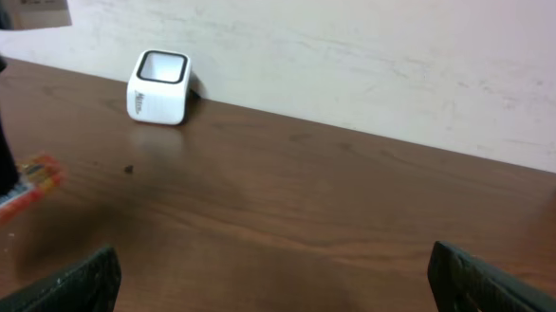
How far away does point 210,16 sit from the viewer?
1.734 ft

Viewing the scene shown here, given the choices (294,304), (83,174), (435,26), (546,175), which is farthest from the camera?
(546,175)

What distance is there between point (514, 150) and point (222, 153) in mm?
558

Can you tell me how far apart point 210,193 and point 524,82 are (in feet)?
1.849

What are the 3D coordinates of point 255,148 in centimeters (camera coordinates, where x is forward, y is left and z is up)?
(47.4, 3.4, 1.2)

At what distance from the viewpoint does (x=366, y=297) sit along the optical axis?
28.1 centimetres

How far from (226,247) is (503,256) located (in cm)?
32.2

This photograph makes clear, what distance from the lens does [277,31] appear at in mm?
530

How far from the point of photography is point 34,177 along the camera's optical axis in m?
0.190

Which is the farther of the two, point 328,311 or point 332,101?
point 332,101

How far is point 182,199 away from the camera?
1.144 ft

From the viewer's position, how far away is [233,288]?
0.264 meters

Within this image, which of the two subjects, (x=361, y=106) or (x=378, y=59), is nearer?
(x=378, y=59)

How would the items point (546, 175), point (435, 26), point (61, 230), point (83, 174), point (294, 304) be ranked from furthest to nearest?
1. point (546, 175)
2. point (435, 26)
3. point (83, 174)
4. point (61, 230)
5. point (294, 304)

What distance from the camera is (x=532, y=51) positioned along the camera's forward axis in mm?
517

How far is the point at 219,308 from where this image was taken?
0.809ft

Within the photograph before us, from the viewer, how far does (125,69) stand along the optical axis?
1.945 ft

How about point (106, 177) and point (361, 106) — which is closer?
point (106, 177)

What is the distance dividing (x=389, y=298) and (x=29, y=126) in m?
0.499

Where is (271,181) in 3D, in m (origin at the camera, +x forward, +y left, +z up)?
(0.408, 0.008, -0.034)

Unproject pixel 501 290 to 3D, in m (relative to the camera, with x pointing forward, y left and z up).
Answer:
(0.069, -0.050, -0.030)

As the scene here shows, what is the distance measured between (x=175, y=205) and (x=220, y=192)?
0.057 metres

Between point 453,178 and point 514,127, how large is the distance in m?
0.196
